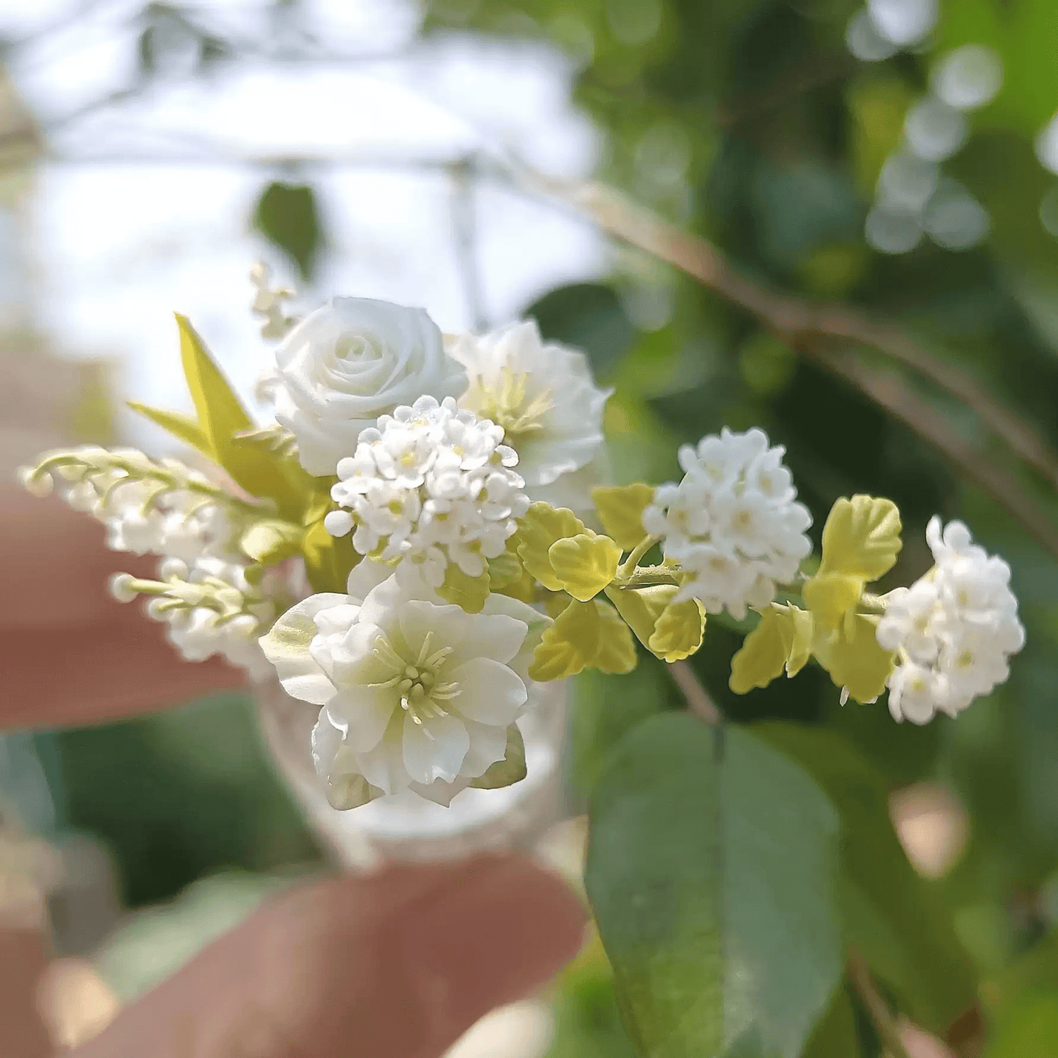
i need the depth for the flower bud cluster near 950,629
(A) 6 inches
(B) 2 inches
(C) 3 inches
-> (C)
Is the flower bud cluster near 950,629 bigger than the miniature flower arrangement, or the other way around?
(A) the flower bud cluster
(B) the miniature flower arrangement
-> (B)
